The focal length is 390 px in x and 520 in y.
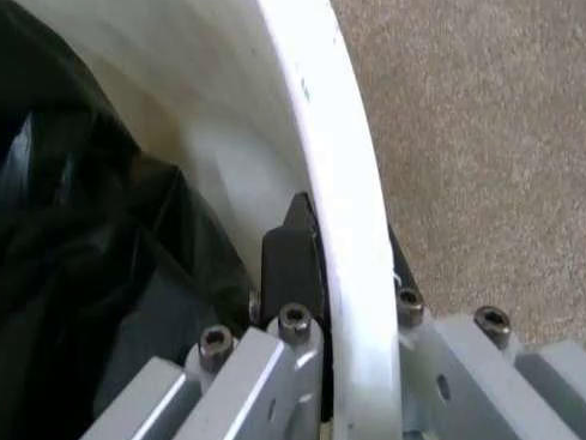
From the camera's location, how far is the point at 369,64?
0.348 meters

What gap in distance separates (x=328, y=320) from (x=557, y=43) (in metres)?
0.342

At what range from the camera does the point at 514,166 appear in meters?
0.326

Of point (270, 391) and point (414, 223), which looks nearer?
point (270, 391)

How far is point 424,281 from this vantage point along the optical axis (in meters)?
0.325

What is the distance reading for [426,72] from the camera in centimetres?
34.1

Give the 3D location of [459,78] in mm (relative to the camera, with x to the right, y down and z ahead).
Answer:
(143, -91, 338)

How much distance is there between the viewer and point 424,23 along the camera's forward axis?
0.346 meters

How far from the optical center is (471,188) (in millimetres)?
328

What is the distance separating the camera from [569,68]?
1.076ft

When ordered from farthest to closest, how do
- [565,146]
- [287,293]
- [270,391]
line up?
[565,146]
[287,293]
[270,391]

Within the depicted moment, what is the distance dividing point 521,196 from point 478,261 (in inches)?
2.11

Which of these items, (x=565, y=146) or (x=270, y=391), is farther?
(x=565, y=146)

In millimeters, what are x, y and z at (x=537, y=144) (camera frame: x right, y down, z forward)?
(200, -47, 325)

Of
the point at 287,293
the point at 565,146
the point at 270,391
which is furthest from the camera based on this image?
the point at 565,146

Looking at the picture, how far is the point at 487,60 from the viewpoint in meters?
0.336

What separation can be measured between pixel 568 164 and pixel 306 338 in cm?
32.3

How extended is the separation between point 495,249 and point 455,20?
15.2 cm

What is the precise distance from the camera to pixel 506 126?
32.9 centimetres

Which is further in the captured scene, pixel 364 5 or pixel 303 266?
pixel 364 5

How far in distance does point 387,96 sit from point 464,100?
0.209 ft

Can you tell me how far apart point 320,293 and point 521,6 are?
13.30 inches

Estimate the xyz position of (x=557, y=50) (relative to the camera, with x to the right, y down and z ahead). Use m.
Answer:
(0.221, -0.106, 0.330)
